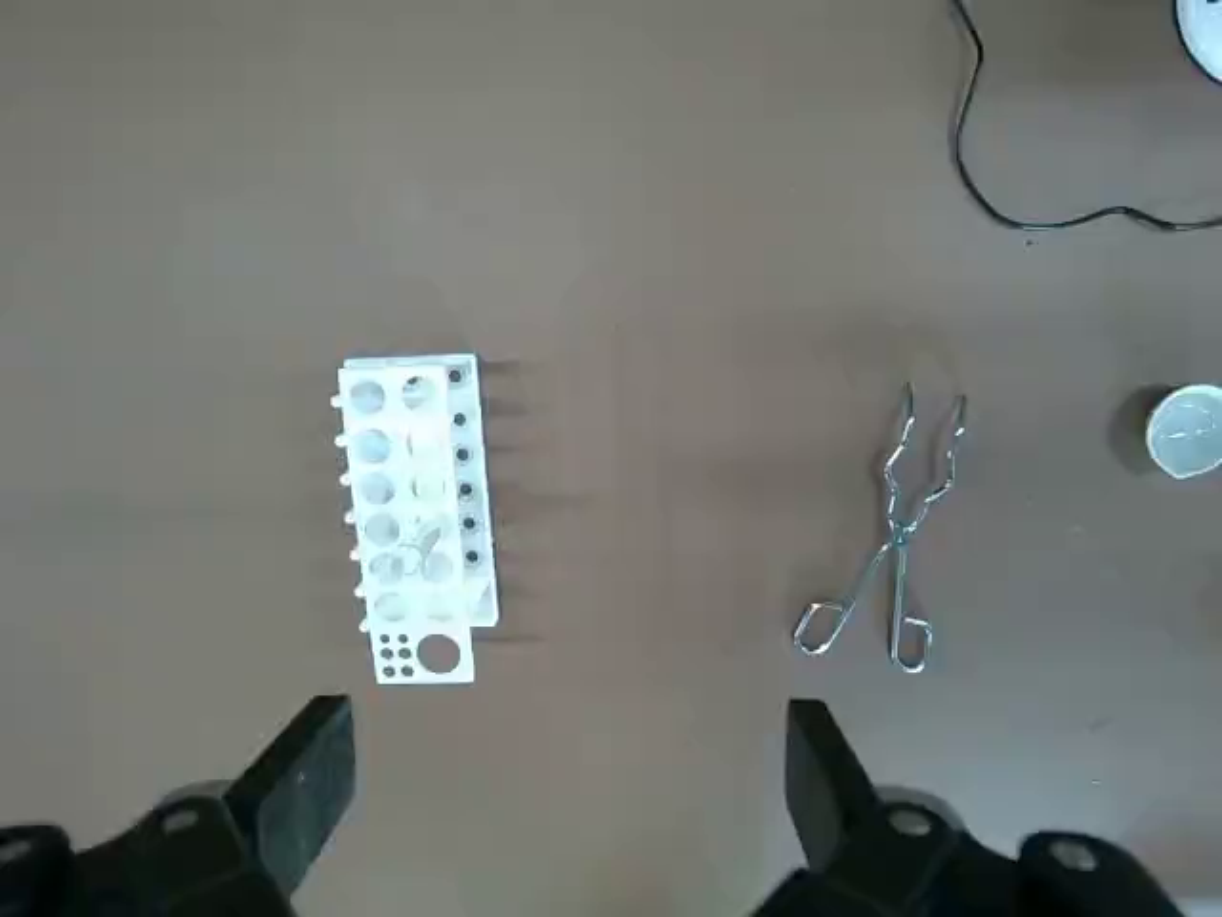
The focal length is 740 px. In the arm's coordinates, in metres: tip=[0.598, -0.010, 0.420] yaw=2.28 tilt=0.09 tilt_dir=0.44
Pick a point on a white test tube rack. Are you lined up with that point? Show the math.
White test tube rack: at (419, 516)
Where the gripper would land: (625, 420)
Offset right in the picture ≈ -0.135 m
Offset up in the picture ≈ -0.051 m
Picture right, in the arm's axes = (cos(yaw), sin(yaw)) = (cos(2.28), sin(2.28)) = (-0.651, 0.759)
Picture up, in the arm's axes = (-sin(yaw), cos(yaw)) = (-0.759, -0.651)
Move = offset right × picture right + offset up × picture up = -0.135 × (-0.651, 0.759) + (-0.051) × (-0.759, -0.651) = (0.127, -0.069) m
Goal = tip + move = (0.598, -0.010) + (0.127, -0.069) = (0.725, -0.079) m
Length of the move = √(0.127² + (-0.069)²) = 0.145 m
Lined up (within 0.02 m)? 0.145 ≥ 0.02, so no
